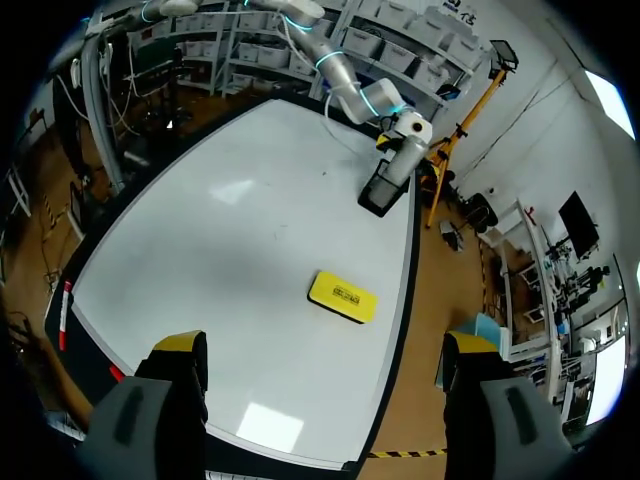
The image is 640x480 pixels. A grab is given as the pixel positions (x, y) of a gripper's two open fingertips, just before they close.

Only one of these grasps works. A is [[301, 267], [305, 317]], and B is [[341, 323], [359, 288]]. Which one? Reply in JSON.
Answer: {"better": "B", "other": "slips"}

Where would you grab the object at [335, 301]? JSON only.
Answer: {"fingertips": [[335, 325], [355, 282]]}

